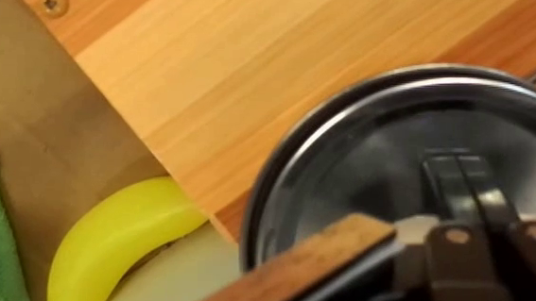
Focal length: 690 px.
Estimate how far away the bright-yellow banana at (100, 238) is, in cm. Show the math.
Physical size ≈ 3.1 cm
Endpoints: (81, 216), (129, 271)
Apparent size = √((129 − 81)² + (271 − 216)²) = 73 px
Depth = focal length × physical size ÷ apparent size = 690 × 3.1 ÷ 73 = 29.3 cm
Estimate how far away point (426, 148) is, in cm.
17.3
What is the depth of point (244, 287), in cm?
11.0
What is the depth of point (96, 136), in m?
0.296
